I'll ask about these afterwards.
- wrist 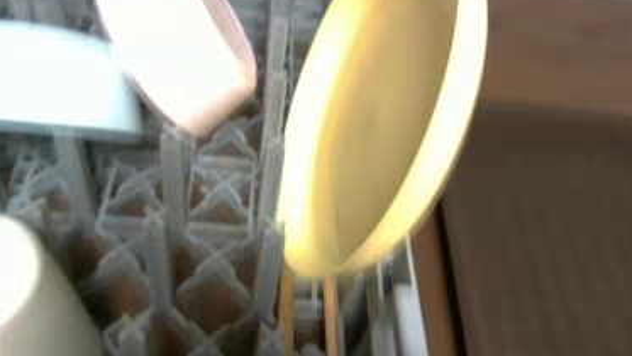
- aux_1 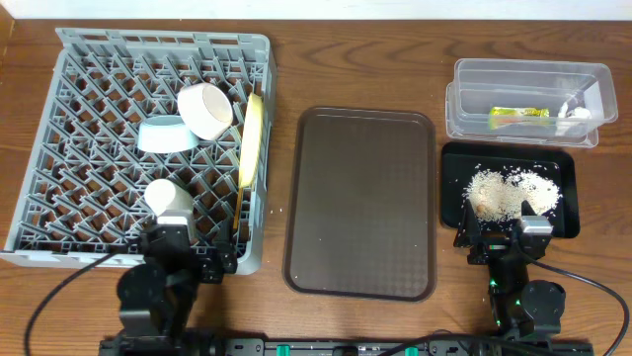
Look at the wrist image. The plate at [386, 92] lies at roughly 11.8in from the camera.
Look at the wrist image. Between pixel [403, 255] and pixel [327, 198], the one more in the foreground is pixel [403, 255].
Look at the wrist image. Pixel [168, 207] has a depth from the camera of 12.2in.
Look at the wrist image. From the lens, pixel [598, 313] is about 13.8in away.
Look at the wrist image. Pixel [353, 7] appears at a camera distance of 13.2in.
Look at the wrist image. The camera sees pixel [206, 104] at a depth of 12.7in.
